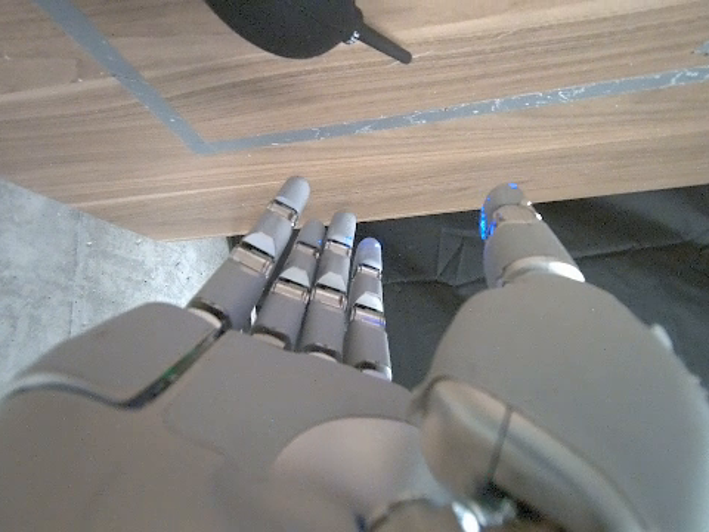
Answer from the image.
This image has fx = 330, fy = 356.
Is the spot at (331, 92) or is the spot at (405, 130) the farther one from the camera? spot at (405, 130)
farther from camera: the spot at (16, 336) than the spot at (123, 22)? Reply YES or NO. YES
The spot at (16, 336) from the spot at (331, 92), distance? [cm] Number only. 40.4
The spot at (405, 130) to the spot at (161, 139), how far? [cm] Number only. 22.3
